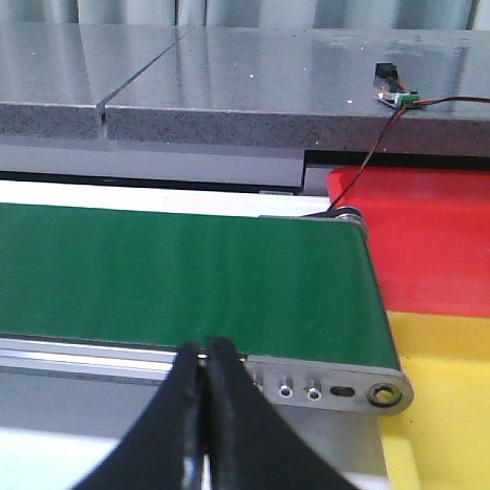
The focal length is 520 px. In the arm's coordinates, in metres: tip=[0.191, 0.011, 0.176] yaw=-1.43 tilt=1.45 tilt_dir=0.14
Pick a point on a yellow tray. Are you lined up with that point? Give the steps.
Yellow tray: pixel (468, 409)
Spot straight below the gripper: below the picture
Gap right in the picture ≈ 0.151 m
Gap up in the picture ≈ 0.142 m
Picture right, in the arm's axes = (cos(yaw), sin(yaw)) = (cos(-1.43), sin(-1.43)) = (0.140, -0.990)
Picture up, in the arm's axes = (-sin(yaw), cos(yaw)) = (0.990, 0.140)
Move = gap right × picture right + gap up × picture up = 0.151 × (0.140, -0.990) + 0.142 × (0.990, 0.140) = (0.162, -0.130) m
New position = tip + move = (0.191, 0.011) + (0.162, -0.130) = (0.353, -0.119) m
Distance to move = √(0.162² + (-0.130)²) = 0.208 m
Lined up (within 0.02 m)? 0.208 ≥ 0.02, so no
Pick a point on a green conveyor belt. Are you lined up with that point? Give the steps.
Green conveyor belt: pixel (111, 278)
Spot straight below the gripper: below the picture
Gap right in the picture ≈ -0.062 m
Gap up in the picture ≈ 0.183 m
Picture right, in the arm's axes = (cos(yaw), sin(yaw)) = (cos(-1.43), sin(-1.43)) = (0.140, -0.990)
Picture up, in the arm's axes = (-sin(yaw), cos(yaw)) = (0.990, 0.140)
Move = gap right × picture right + gap up × picture up = -0.062 × (0.140, -0.990) + 0.183 × (0.990, 0.140) = (0.172, 0.087) m
New position = tip + move = (0.191, 0.011) + (0.172, 0.087) = (0.363, 0.098) m
Distance to move = √(0.172² + 0.087²) = 0.193 m
Lined up (within 0.02 m)? 0.193 ≥ 0.02, so no
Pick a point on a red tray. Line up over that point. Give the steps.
Red tray: pixel (456, 242)
Spot straight below the gripper: below the picture
Gap right in the picture ≈ 0.227 m
Gap up in the picture ≈ 0.336 m
Picture right, in the arm's axes = (cos(yaw), sin(yaw)) = (cos(-1.43), sin(-1.43)) = (0.140, -0.990)
Picture up, in the arm's axes = (-sin(yaw), cos(yaw)) = (0.990, 0.140)
Move = gap right × picture right + gap up × picture up = 0.227 × (0.140, -0.990) + 0.336 × (0.990, 0.140) = (0.364, -0.178) m
New position = tip + move = (0.191, 0.011) + (0.364, -0.178) = (0.555, -0.167) m
Distance to move = √(0.364² + (-0.178)²) = 0.405 m
Lined up before moving (within 0.02 m)? 0.405 ≥ 0.02, so no
